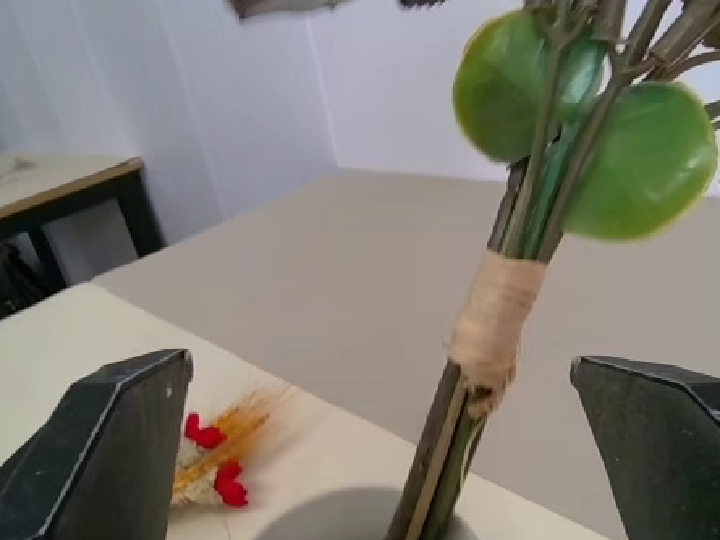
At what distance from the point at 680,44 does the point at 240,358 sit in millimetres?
414

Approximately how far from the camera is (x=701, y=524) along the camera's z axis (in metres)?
0.073

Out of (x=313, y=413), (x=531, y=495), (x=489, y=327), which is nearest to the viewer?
(x=489, y=327)

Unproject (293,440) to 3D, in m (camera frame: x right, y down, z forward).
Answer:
(-0.040, 0.101, 0.371)

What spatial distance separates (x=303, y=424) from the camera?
38.6cm

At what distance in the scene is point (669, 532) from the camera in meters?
0.079

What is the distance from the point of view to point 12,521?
0.056 m

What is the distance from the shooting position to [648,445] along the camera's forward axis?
0.084m

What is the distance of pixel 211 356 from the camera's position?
0.497m

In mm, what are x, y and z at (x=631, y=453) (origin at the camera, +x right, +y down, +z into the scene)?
(38, 25, 88)

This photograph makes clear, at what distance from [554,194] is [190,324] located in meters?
0.498

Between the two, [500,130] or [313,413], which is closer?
[500,130]

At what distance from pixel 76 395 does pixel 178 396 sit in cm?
2.6

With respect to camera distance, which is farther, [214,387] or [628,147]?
[214,387]

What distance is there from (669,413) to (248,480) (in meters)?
0.301

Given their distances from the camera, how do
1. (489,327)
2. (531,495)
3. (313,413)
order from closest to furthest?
(489,327), (531,495), (313,413)

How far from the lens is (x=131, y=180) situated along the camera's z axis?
127.8cm

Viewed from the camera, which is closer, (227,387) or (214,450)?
(214,450)

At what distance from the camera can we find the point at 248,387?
0.438 metres

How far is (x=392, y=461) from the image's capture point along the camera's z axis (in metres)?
0.338

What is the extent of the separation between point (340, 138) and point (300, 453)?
1.940 feet

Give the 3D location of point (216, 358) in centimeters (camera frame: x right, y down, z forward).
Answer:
(-11.3, 6.9, 49.2)
